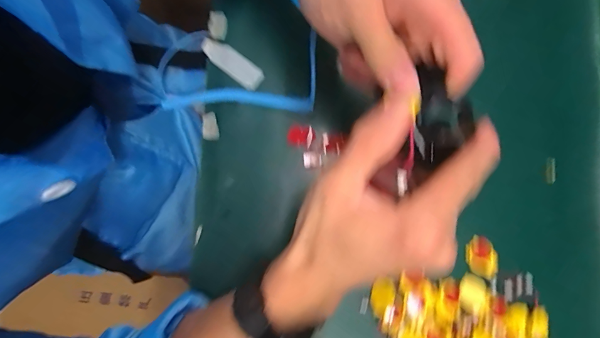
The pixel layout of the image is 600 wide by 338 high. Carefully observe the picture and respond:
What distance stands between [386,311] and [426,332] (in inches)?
1.42

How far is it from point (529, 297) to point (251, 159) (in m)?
0.265

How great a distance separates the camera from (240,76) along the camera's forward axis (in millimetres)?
321

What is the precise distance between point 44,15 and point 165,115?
0.236 metres

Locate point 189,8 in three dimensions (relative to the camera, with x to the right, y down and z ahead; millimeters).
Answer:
(-265, -386, 839)

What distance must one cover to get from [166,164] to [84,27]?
0.211 m

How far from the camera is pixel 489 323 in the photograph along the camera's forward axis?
0.283 m

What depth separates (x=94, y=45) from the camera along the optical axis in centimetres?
28.6

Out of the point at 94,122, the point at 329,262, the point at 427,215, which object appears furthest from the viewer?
the point at 94,122

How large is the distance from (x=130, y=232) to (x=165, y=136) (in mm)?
138

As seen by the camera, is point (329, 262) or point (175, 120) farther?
point (175, 120)

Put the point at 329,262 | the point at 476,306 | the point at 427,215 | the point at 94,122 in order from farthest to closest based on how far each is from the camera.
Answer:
the point at 94,122, the point at 476,306, the point at 329,262, the point at 427,215

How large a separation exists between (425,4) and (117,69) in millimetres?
267

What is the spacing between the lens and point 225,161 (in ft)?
1.027

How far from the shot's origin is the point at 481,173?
0.196m

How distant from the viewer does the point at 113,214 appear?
1.442 feet

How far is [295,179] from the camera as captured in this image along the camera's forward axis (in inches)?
12.23

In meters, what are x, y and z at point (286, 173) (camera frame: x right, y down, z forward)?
(-0.012, 0.004, 0.312)

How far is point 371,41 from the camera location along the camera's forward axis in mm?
191

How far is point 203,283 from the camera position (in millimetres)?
295

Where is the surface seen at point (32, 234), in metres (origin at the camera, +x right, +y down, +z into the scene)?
(-0.191, 0.047, 0.249)

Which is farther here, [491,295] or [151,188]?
[151,188]

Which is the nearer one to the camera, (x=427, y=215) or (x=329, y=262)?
(x=427, y=215)
